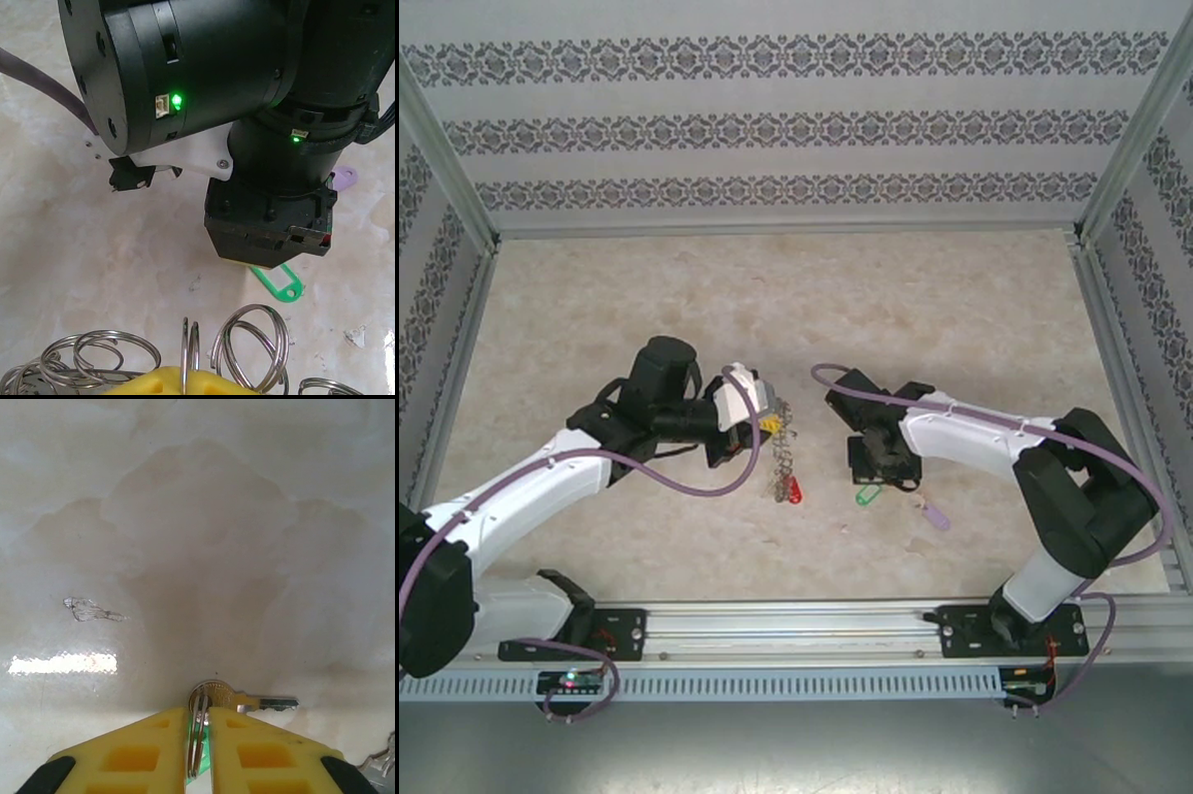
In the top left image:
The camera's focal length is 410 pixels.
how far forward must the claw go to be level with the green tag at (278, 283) about 182 millimetres
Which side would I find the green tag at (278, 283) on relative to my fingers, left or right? right
